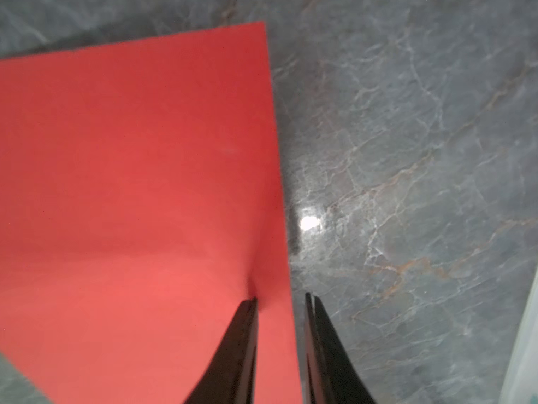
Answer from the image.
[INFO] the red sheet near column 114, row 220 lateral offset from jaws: Left: 0.06m
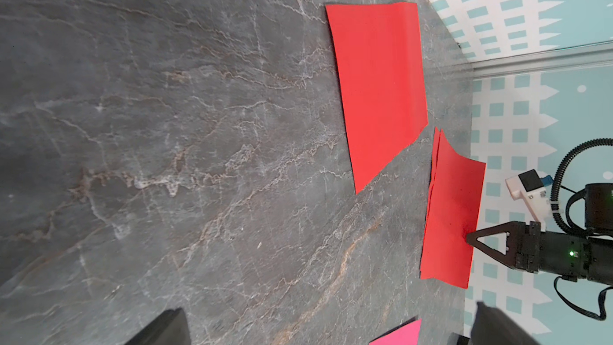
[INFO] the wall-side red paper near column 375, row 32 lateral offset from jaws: Right: 0.05m
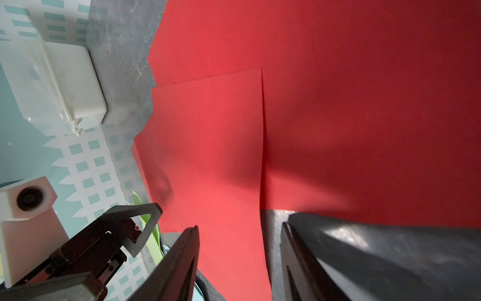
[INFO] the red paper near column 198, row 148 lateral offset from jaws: Left: 0.03m
